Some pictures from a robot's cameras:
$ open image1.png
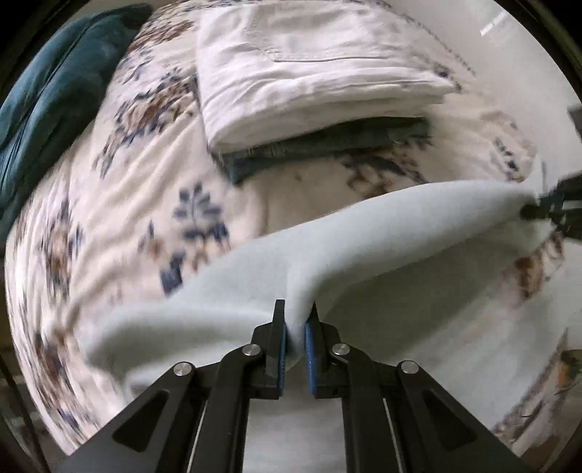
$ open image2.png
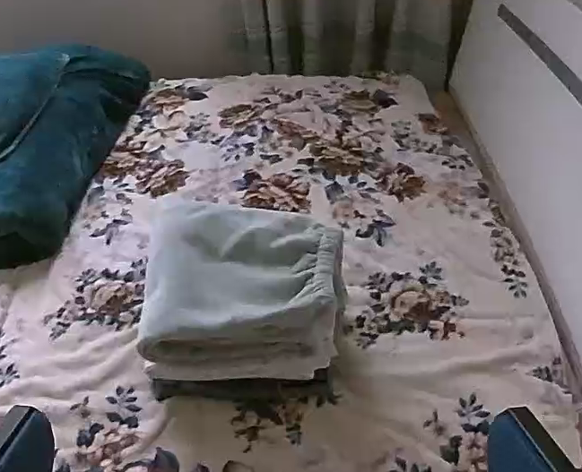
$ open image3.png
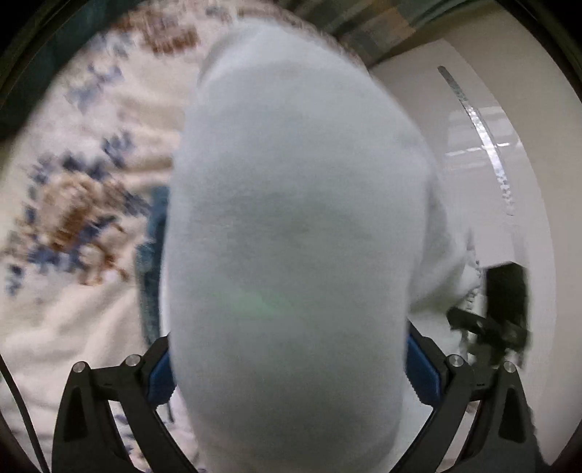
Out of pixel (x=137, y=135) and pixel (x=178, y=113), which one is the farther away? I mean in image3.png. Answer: pixel (x=178, y=113)
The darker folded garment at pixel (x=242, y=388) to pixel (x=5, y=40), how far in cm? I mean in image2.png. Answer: 171.0 cm
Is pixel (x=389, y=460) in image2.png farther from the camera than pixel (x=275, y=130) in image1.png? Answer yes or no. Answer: yes
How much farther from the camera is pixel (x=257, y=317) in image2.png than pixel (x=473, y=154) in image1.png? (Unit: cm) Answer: 46.1 cm
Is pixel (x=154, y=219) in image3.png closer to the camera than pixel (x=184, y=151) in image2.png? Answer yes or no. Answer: yes
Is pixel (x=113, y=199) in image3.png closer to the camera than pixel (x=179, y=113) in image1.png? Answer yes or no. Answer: yes
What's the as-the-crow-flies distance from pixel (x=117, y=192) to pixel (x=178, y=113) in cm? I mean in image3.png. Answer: 15.9 cm
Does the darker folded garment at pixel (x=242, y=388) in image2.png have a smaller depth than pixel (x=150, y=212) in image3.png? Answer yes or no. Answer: no
